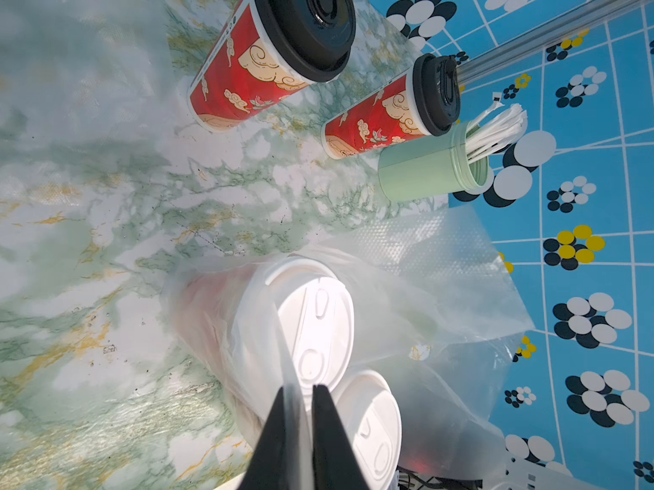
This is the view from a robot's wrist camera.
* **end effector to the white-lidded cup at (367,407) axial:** 6 cm.
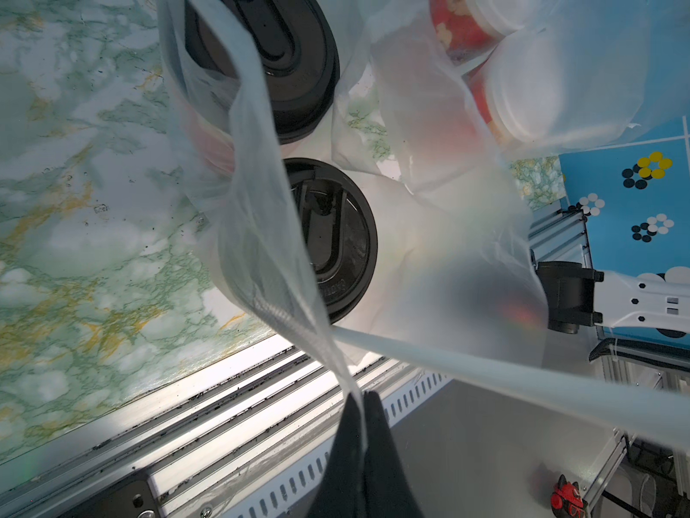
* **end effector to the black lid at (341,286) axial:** 7 cm.
